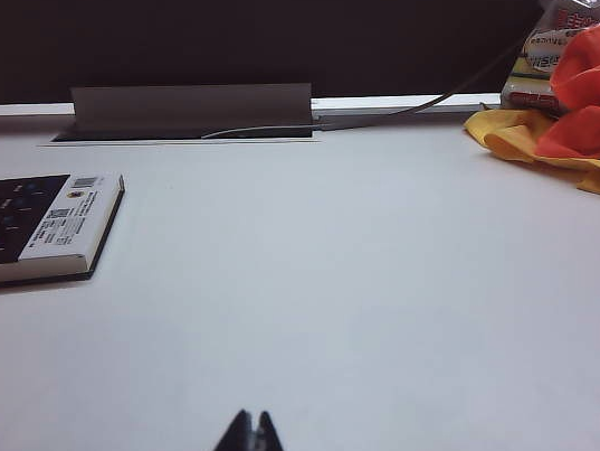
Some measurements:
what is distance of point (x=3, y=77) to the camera 79.0cm
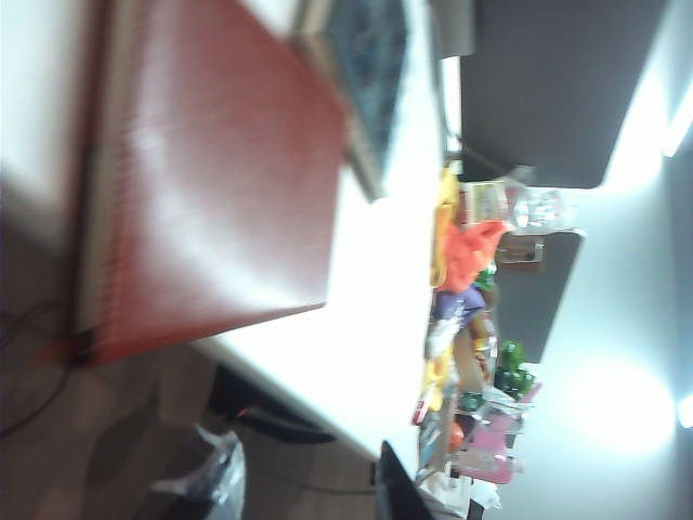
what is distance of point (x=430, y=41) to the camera 76.0cm
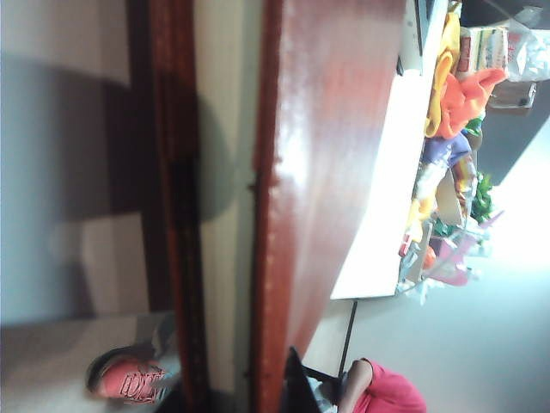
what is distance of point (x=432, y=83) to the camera 81.7cm
